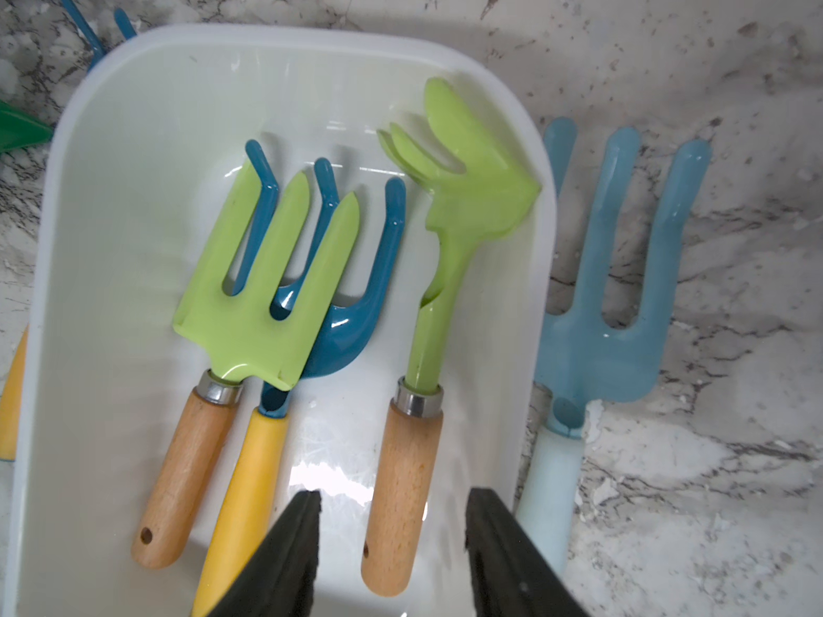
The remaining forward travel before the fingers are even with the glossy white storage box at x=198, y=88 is 7.9 cm.
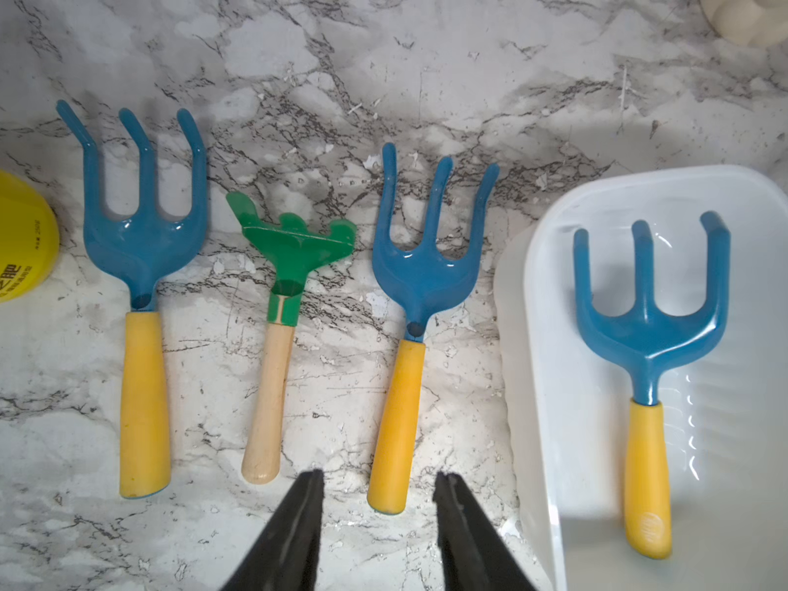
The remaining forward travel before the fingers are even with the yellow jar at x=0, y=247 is 9.7 cm.
